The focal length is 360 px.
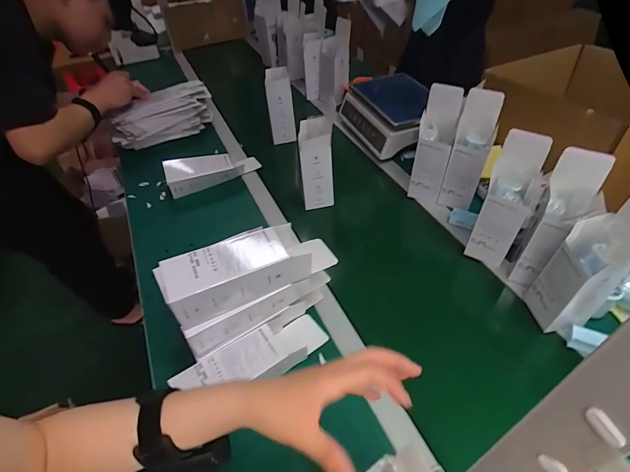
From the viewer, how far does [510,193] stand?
2.074ft

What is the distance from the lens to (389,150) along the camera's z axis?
950 mm

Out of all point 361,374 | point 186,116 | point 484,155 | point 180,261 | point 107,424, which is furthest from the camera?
point 186,116

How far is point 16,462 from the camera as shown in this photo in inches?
10.33

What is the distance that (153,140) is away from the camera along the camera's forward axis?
107.0cm

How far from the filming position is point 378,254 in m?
1.02

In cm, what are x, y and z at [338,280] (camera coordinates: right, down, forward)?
(6.8, 13.0, 105.4)

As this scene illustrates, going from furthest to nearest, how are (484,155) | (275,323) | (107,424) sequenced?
(484,155)
(275,323)
(107,424)

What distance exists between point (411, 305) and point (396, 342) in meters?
0.12

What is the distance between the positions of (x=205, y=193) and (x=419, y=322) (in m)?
0.70

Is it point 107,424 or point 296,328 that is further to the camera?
point 296,328

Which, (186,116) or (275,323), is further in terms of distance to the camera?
(186,116)

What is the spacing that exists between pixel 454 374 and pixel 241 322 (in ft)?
2.48

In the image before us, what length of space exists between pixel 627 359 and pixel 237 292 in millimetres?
411

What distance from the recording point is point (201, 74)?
181.0 centimetres

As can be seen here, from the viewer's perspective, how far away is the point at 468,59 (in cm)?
135.7

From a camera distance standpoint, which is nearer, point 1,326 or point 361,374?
point 361,374

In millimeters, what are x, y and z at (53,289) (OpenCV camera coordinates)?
(-1169, 241, 1613)

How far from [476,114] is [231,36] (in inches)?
70.60

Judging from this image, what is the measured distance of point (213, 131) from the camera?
1138mm

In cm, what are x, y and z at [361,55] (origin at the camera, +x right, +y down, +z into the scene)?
(28.6, -109.8, 220.3)

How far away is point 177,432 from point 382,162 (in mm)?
813

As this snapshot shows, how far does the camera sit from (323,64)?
3.663 feet
